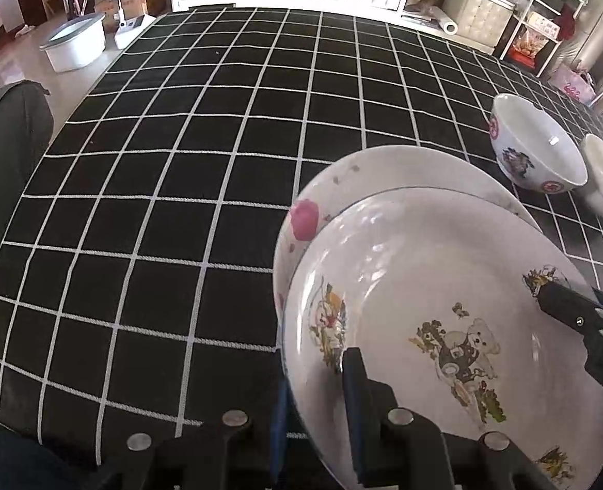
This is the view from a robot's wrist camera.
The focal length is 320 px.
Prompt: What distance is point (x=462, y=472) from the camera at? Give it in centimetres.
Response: That's 5.6 cm.

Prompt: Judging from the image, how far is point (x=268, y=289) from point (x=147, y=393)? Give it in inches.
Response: About 3.7 in.

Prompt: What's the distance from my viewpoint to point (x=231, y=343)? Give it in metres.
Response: It's 0.167 m away.

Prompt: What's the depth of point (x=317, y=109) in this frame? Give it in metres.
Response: It's 0.268 m away.

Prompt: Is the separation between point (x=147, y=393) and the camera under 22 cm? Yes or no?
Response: yes

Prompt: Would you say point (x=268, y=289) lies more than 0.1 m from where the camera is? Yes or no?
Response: yes

